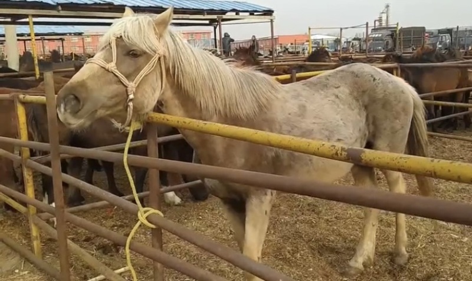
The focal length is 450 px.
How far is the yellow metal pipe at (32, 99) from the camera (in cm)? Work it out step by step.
Edge pixels: (18, 98), (46, 100)
Real size ≈ 18.2 cm
Size in the image = √((46 − 18)² + (100 − 98)²) = 28 px
Depth = focal length × real size ÷ size in the image = 450 × 18.2 ÷ 28 = 292.5 cm
